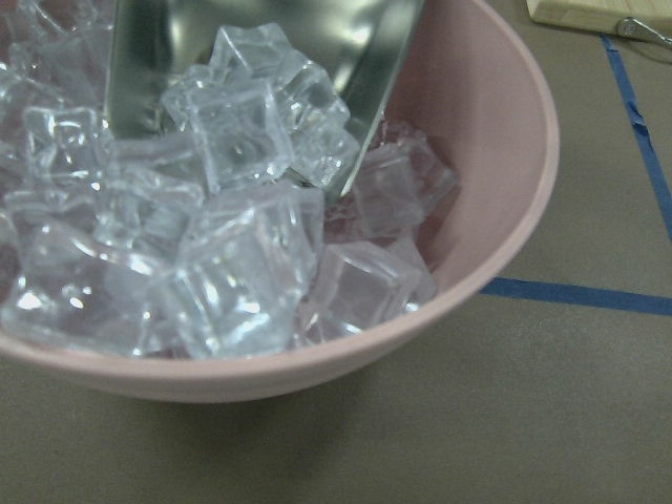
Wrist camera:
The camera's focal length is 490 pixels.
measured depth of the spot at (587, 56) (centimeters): 34
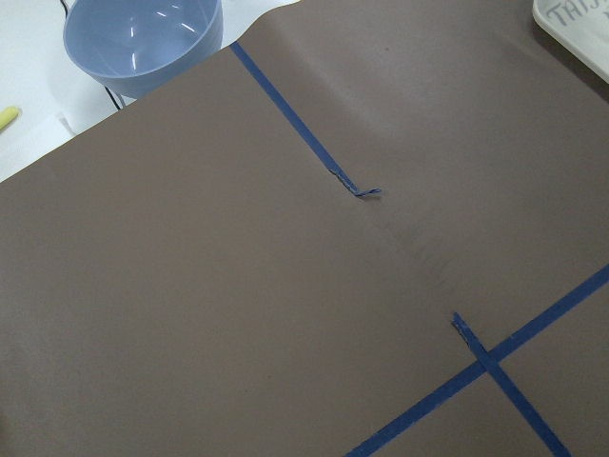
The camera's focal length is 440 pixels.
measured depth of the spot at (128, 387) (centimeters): 36
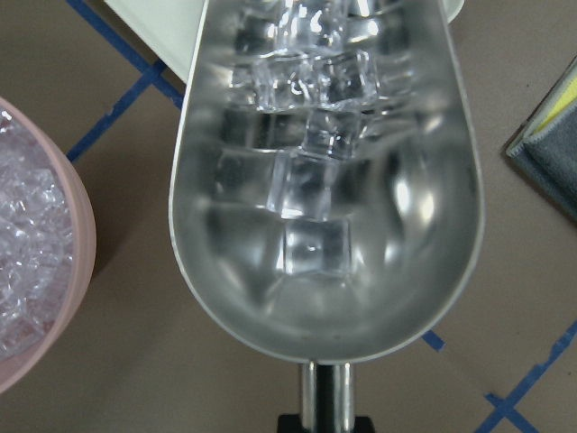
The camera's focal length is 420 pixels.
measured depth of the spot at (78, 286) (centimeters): 25
